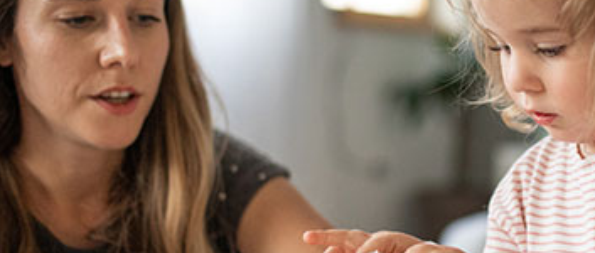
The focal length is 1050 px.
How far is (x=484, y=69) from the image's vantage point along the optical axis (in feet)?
3.88

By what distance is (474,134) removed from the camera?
489cm

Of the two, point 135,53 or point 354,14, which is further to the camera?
point 354,14

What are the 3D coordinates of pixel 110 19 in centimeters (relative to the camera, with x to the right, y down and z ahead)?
(-23, -13, 137)

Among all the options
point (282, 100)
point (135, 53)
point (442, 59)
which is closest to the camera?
point (135, 53)

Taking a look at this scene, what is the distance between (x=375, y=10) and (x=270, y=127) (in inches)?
36.8

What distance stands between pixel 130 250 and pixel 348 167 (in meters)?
2.82

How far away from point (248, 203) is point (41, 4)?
377 millimetres

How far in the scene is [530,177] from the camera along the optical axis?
3.68 feet

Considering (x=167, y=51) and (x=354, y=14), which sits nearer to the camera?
(x=167, y=51)

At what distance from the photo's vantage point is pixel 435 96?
4495 mm

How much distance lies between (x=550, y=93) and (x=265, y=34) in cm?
284

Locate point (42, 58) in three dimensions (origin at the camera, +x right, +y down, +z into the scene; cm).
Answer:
(-32, -8, 138)

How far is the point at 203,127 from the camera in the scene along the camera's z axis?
1.50 m

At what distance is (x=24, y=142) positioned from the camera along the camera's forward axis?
4.94 feet

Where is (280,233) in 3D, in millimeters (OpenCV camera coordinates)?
(-23, 147, 1447)

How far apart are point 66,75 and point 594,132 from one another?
69 centimetres

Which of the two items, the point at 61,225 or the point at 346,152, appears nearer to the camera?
the point at 61,225

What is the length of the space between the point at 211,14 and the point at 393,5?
128 cm

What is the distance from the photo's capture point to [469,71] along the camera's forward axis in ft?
4.33

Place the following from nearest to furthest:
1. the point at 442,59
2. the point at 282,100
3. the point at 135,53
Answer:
the point at 135,53
the point at 282,100
the point at 442,59

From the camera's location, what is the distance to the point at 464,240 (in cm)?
270

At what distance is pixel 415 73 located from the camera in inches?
184
